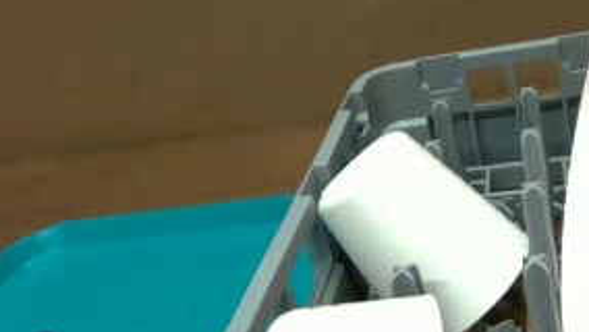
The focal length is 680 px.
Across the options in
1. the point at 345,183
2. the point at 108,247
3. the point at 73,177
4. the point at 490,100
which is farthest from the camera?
the point at 73,177

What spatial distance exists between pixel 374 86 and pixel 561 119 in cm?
12.7

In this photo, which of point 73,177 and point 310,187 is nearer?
point 310,187

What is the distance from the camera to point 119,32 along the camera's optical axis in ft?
2.30

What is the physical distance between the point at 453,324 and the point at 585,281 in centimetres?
6.4

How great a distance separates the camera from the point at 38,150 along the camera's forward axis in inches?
32.44

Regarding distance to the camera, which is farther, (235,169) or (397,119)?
(235,169)

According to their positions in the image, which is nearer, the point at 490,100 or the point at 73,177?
the point at 490,100

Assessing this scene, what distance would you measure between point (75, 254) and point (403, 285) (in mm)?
351

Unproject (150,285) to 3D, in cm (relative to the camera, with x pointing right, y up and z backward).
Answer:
(-9.9, -8.4, -50.2)

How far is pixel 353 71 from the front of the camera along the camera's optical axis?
64.2 cm

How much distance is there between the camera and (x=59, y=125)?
79.4 centimetres

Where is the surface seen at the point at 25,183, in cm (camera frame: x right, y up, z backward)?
(-28.2, -1.7, -76.7)

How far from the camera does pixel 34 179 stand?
77.1 cm

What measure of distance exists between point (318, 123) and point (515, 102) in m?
0.28

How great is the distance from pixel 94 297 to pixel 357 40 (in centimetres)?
31.2

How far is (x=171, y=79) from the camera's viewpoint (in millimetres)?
713

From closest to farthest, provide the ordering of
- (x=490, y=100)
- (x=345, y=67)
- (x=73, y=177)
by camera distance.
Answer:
(x=490, y=100) < (x=345, y=67) < (x=73, y=177)

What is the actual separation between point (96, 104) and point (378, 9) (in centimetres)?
33.8

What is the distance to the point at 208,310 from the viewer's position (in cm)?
45.5

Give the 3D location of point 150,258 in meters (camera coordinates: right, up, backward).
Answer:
(-0.106, -0.069, -0.534)

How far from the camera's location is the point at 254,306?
0.900ft

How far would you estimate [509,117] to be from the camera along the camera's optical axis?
1.427ft
